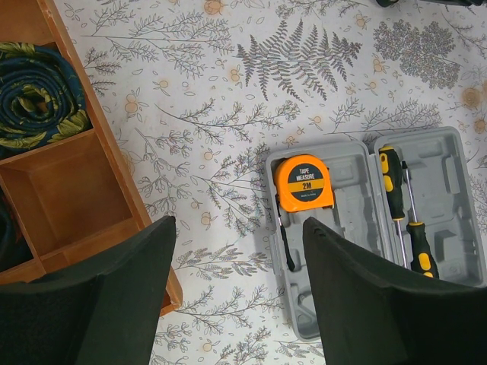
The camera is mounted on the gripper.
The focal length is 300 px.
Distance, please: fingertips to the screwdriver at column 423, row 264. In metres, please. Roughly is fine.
0.28 m away.
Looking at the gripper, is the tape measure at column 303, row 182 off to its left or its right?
Right for the tape measure at column 303, row 182.
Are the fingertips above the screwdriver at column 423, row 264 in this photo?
Yes.
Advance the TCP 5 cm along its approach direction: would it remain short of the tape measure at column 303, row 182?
Yes.
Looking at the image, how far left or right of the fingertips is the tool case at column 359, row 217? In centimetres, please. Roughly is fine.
Maybe 14 cm to the right.
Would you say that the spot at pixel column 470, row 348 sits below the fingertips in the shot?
Yes.
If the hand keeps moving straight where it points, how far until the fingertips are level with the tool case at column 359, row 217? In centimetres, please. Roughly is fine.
11 cm or so.
